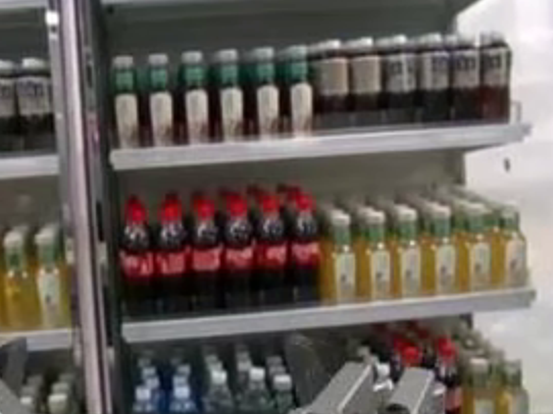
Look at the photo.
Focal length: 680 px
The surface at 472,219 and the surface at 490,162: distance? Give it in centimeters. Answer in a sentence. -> Measured point to point, the surface at 472,219 and the surface at 490,162 are 27.6 cm apart.
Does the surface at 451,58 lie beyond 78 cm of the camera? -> yes
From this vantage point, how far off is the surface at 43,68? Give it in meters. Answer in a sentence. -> The surface at 43,68 sits 1.396 m from the camera.
